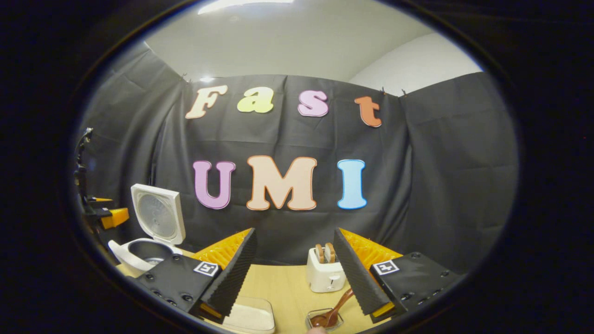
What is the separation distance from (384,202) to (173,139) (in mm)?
1403

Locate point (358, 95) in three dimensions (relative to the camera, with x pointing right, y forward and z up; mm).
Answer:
(473, 959, 661)

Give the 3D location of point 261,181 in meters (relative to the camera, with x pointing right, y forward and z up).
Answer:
(-0.185, 0.759, -0.064)

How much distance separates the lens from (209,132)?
75.9cm

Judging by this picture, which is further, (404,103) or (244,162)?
(404,103)

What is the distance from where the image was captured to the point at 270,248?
27.70 inches

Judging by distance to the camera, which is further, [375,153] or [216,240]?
[375,153]

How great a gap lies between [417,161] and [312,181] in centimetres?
71.0

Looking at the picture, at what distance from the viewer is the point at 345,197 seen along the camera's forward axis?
0.76 metres

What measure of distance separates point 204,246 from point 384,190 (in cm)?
112.3

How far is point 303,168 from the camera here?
790 mm

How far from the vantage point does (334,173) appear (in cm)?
79.5

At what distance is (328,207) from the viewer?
2.493ft

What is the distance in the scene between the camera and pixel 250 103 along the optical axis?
32.18 inches

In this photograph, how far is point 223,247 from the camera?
0.308 ft

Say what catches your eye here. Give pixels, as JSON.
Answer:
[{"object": "chopstick holder", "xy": [325, 320]}]

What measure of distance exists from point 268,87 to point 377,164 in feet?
3.00
